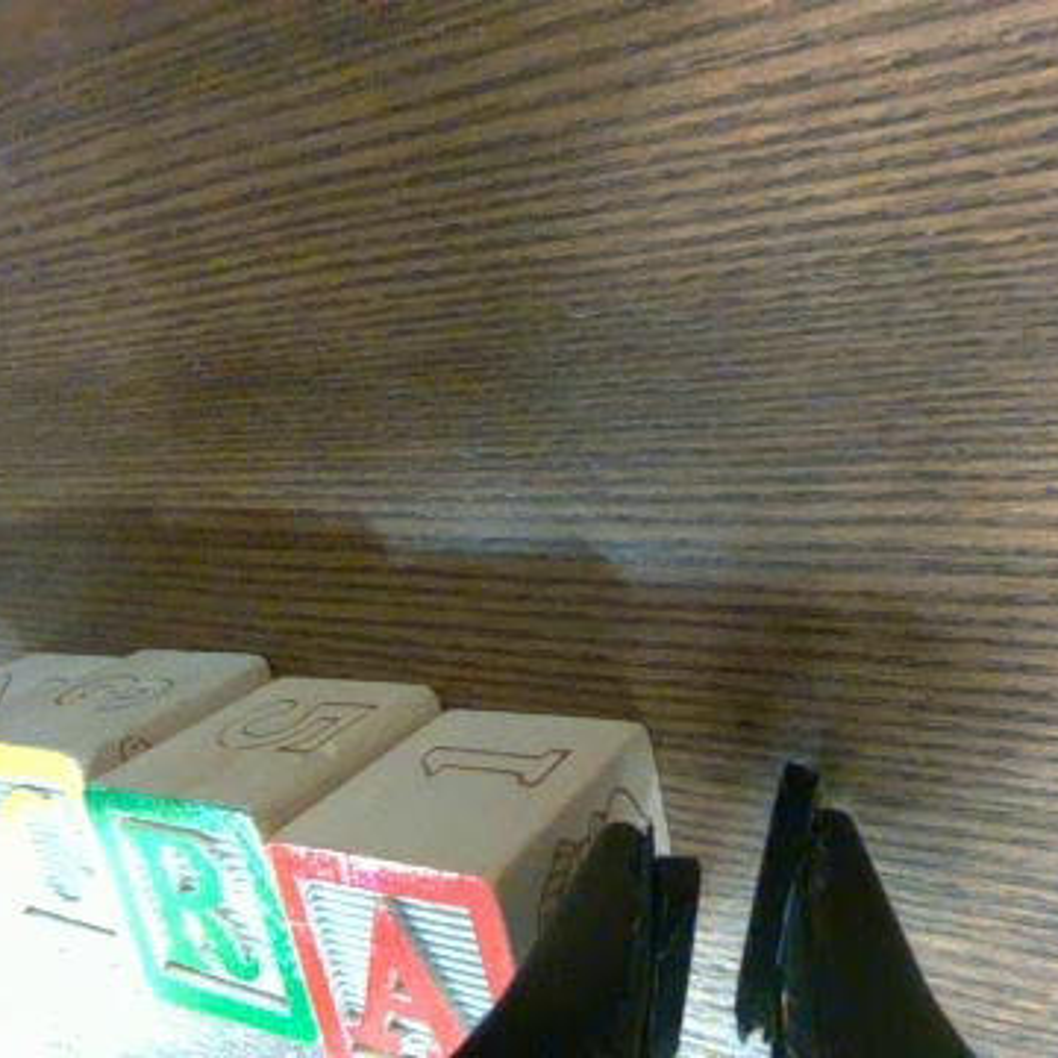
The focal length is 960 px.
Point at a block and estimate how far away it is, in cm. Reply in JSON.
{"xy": [424, 862], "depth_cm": 8.9}
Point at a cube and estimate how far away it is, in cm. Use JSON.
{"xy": [33, 753], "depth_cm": 11.6}
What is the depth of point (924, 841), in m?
0.099
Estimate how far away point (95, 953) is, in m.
0.122
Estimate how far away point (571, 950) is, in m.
0.065
